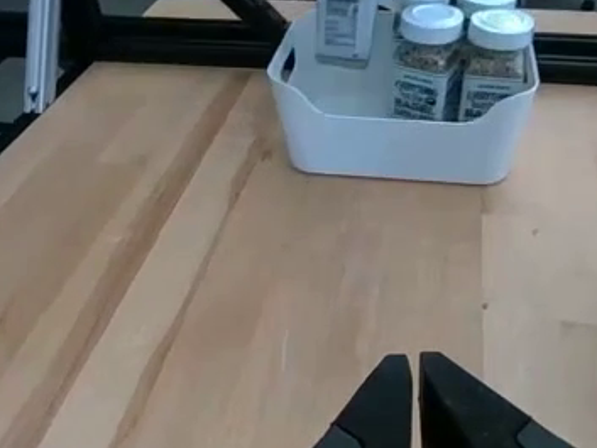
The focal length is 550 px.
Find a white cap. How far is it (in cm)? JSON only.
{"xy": [432, 21], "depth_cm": 38.6}
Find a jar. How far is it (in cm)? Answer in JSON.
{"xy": [499, 27], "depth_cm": 37.7}
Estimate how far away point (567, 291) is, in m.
0.355
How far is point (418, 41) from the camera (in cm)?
39.0
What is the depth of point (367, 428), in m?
0.073
